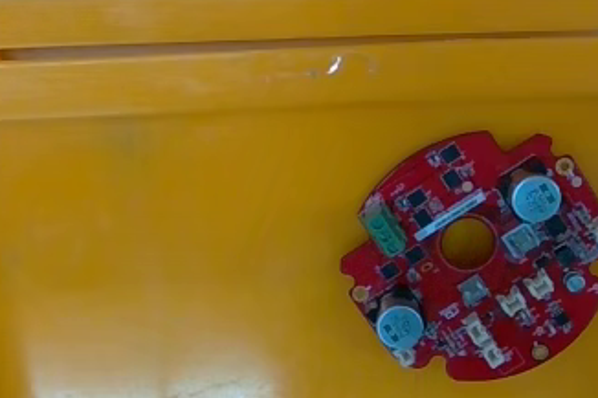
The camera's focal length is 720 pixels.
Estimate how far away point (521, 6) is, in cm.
17.1
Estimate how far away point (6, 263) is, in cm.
26.1
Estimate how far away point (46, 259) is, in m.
0.261
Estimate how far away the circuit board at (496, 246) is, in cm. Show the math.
Physical size ~ 8.9 cm
Opposite edges: (372, 329), (589, 185)
Size in the image = sqrt((589 - 372)**2 + (329 - 185)**2) = 260 px
Depth = focal length * physical size / size in the image = 720 * 8.9 / 260 = 24.6 cm
